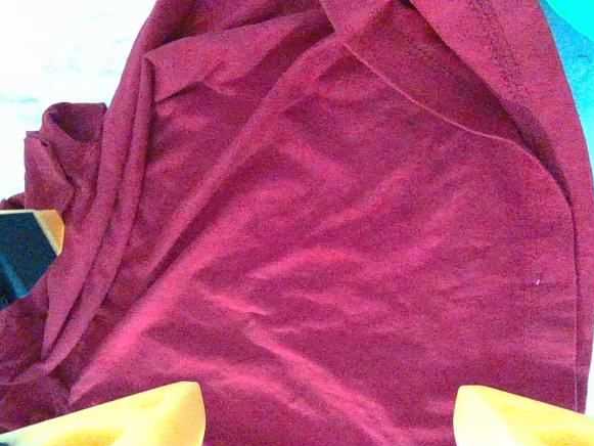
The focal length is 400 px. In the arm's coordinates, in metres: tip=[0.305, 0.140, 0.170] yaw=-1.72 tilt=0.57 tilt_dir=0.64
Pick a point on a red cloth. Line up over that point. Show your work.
Red cloth: at (325, 202)
Going straight down, the gripper lands at: (441, 302)
Error right in the picture ≈ -0.073 m
Error up in the picture ≈ 0.061 m
Picture right, in the arm's axes = (cos(yaw), sin(yaw)) = (cos(-1.72), sin(-1.72)) = (-0.149, -0.989)
Picture up, in the arm's axes = (-sin(yaw), cos(yaw)) = (0.989, -0.149)
Move = error right * picture right + error up * picture up = -0.073 * (-0.149, -0.989) + 0.061 * (0.989, -0.149) = (0.071, 0.063) m
Goal = tip + move = (0.305, 0.140) + (0.071, 0.063) = (0.376, 0.203) m
Length of the move = sqrt(0.071^2 + 0.063^2) = 0.095 m
Lined up to begin with (within 0.02 m)? 0.095 >= 0.02, so no
